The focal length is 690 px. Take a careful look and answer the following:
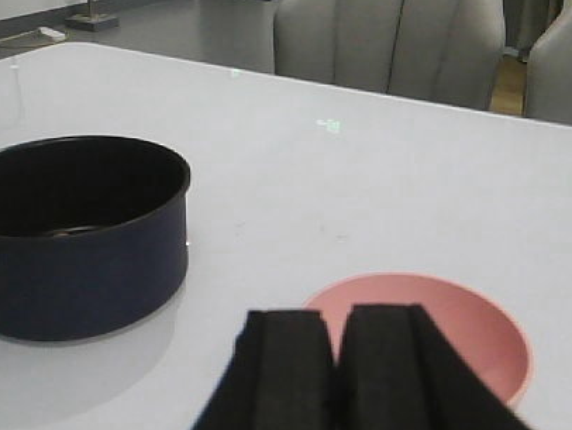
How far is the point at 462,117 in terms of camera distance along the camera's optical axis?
0.89 m

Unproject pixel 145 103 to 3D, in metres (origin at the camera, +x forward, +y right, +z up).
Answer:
(0.922, -0.185, 0.148)

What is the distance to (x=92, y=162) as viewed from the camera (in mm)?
589

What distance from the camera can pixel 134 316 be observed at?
496mm

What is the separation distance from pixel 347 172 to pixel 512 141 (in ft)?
0.74

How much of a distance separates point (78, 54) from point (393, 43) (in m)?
0.64

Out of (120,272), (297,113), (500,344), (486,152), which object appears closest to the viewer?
(500,344)

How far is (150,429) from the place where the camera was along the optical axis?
0.41m

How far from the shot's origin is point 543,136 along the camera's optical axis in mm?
834

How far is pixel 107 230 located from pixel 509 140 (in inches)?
21.47

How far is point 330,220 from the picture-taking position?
2.094 feet

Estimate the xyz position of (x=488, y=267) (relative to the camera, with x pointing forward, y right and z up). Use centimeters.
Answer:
(57.0, 16.7, -4.3)

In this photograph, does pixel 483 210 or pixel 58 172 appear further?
pixel 483 210

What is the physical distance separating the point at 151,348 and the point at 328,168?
0.33 meters

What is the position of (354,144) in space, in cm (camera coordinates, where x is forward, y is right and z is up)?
(80.2, 8.0, 8.2)

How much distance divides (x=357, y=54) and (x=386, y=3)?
12.0cm

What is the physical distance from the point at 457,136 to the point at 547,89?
1.443 ft

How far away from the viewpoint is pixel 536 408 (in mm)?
428

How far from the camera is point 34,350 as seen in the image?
476 mm

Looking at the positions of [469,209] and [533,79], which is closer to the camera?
[469,209]

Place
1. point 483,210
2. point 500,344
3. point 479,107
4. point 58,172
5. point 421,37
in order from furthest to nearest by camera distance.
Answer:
point 421,37, point 479,107, point 483,210, point 58,172, point 500,344

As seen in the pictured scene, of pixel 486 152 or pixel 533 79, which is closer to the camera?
pixel 486 152

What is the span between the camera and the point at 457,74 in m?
1.30
